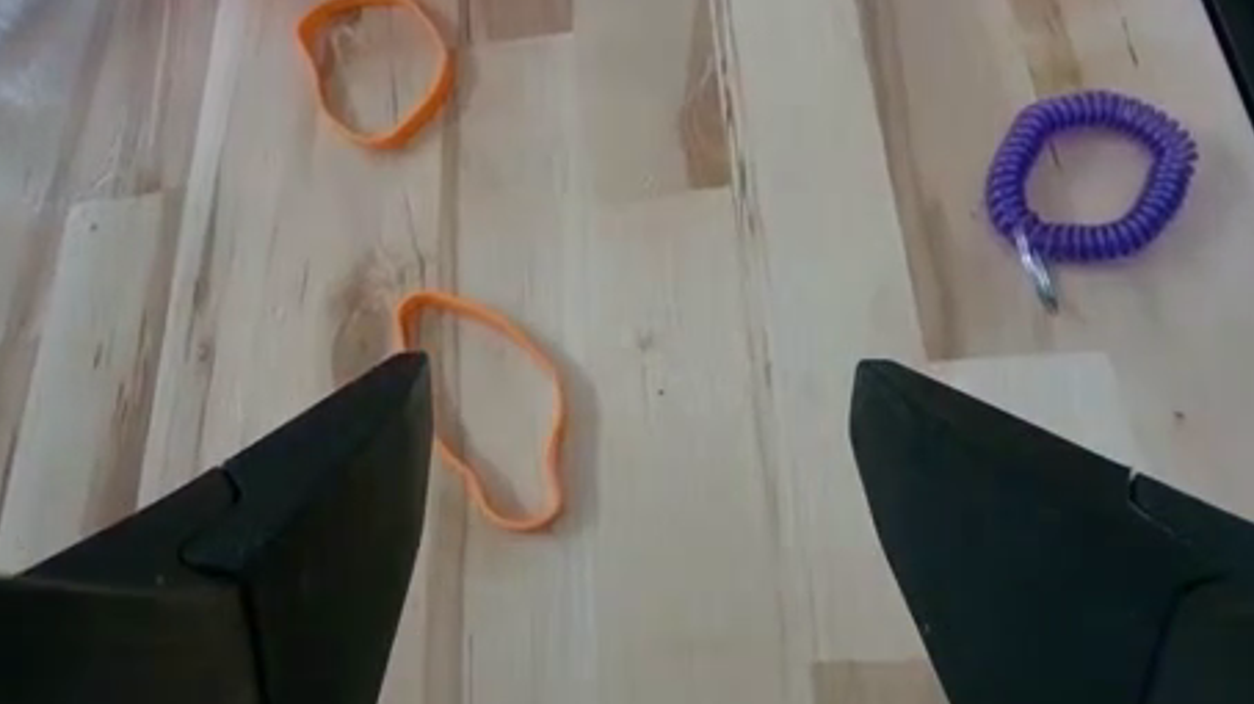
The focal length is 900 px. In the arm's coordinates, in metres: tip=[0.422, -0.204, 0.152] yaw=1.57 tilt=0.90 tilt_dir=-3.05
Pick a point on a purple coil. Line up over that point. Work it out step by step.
Purple coil: at (1064, 244)
Where the gripper would land: (665, 603)
Offset right in the picture ≈ 0.108 m
Offset up in the picture ≈ 0.081 m
Picture right, in the arm's axes = (cos(yaw), sin(yaw)) = (cos(1.57), sin(1.57)) = (0.001, 1.000)
Picture up, in the arm's axes = (-sin(yaw), cos(yaw)) = (-1.000, 0.001)
Move = offset right × picture right + offset up × picture up = 0.108 × (0.001, 1.000) + 0.081 × (-1.000, 0.001) = (-0.081, 0.108) m
Target = tip + move = (0.422, -0.204) + (-0.081, 0.108) = (0.341, -0.096) m
Distance to move = √((-0.081)² + 0.108²) = 0.135 m
Lined up to begin with (within 0.02 m)? 0.135 ≥ 0.02, so no
